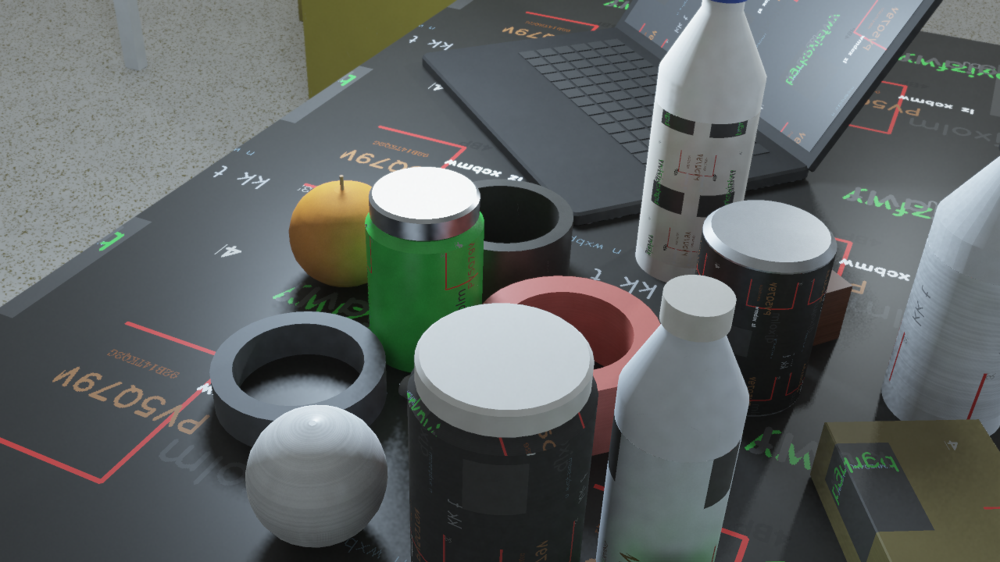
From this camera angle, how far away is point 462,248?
597 mm

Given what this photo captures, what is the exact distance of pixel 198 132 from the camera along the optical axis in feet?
8.055

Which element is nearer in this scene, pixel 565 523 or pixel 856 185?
pixel 565 523

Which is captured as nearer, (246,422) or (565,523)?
(565,523)

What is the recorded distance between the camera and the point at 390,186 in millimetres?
610

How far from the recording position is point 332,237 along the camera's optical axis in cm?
67.6

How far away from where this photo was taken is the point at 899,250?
0.782 metres

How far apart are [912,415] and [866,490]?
0.117 metres

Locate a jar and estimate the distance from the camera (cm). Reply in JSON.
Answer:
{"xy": [500, 437], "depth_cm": 42.9}

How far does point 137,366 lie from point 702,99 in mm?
385

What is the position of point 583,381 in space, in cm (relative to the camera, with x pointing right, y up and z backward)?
(3.5, -4.2, -43.8)

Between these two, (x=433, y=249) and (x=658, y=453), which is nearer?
(x=658, y=453)

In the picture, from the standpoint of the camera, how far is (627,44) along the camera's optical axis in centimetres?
106.6

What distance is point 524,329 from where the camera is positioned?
0.465 metres

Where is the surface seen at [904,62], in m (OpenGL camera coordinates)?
(0.416, 0.225, -1.084)

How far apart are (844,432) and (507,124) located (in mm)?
448

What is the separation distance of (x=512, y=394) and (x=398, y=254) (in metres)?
0.185

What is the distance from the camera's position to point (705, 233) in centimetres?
59.0

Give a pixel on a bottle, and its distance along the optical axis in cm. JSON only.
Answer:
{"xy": [675, 432], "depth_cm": 44.1}
